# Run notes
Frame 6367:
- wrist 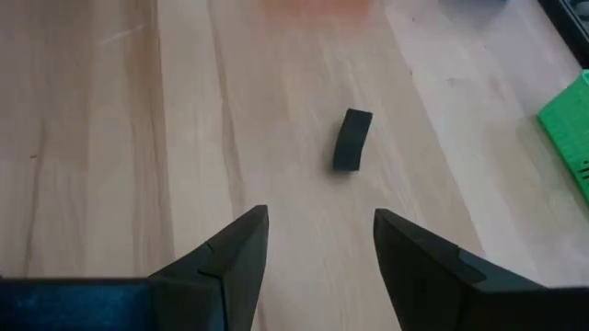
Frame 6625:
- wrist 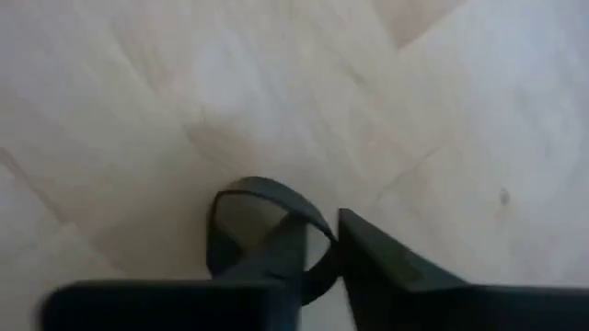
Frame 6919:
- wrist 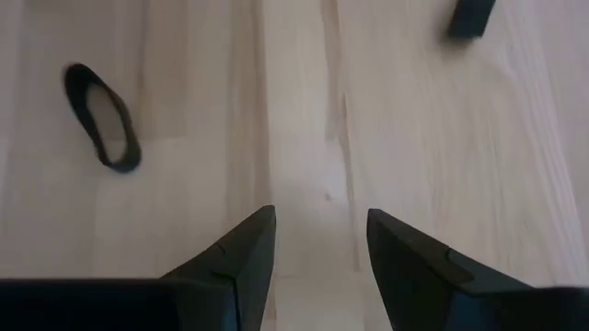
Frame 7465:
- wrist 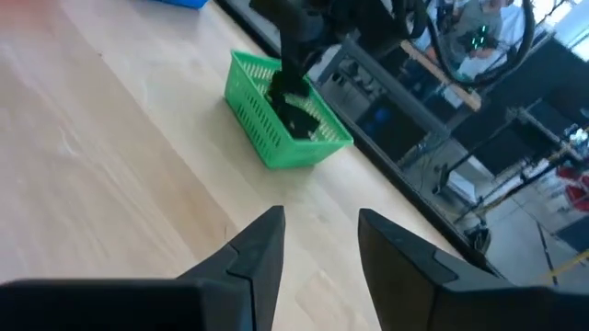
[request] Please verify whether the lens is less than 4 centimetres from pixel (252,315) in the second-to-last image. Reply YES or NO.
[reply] NO
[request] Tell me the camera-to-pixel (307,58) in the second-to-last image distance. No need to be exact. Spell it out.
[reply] eighteen centimetres
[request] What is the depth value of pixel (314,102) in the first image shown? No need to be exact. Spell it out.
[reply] twenty-five centimetres
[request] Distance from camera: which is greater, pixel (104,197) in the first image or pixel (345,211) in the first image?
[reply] pixel (345,211) in the first image
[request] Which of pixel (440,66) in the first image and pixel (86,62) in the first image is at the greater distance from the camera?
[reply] pixel (440,66) in the first image
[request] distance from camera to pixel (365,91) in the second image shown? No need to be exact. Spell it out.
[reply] thirteen centimetres
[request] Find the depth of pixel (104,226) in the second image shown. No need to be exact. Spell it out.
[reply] ten centimetres
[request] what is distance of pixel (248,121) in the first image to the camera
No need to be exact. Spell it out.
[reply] twenty-three centimetres
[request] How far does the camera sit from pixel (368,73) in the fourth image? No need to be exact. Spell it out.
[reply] two hundred seventy-six centimetres
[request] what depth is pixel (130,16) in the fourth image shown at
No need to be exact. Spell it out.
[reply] thirty-eight centimetres
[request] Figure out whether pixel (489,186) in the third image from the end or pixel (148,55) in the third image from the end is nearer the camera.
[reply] pixel (148,55) in the third image from the end
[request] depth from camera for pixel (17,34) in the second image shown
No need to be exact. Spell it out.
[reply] nine centimetres
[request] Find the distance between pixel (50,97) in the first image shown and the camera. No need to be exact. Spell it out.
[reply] nineteen centimetres
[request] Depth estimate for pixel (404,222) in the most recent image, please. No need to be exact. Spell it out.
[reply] forty-three centimetres
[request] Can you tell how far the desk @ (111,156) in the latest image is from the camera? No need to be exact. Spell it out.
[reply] twenty-four centimetres
